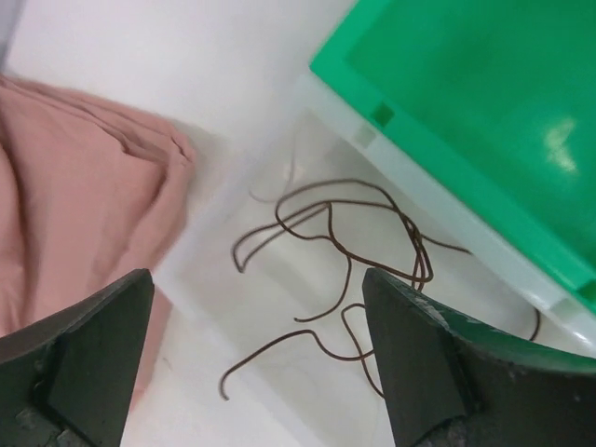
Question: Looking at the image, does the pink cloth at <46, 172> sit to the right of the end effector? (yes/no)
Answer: no

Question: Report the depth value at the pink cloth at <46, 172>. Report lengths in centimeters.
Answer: 30.9

